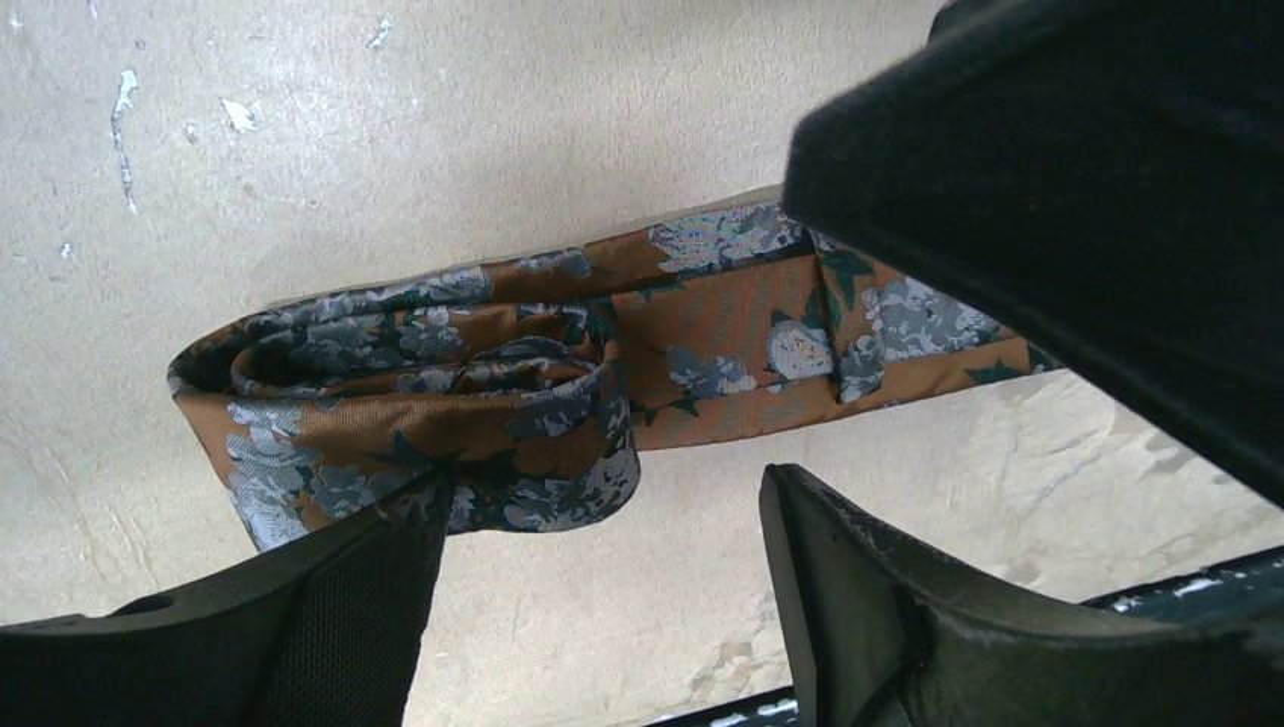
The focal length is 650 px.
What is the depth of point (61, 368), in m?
0.160
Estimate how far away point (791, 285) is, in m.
0.160
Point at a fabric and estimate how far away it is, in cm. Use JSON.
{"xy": [706, 329], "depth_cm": 16.3}
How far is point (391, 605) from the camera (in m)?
0.112
